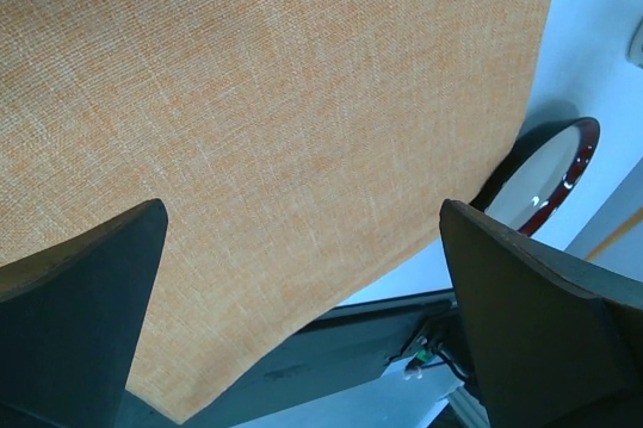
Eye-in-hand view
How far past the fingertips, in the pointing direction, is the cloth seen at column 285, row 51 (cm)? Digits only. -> 10.9
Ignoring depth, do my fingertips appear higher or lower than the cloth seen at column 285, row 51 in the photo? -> lower
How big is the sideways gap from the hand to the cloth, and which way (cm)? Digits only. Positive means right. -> -0.9
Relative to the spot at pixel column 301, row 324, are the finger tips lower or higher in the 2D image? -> higher
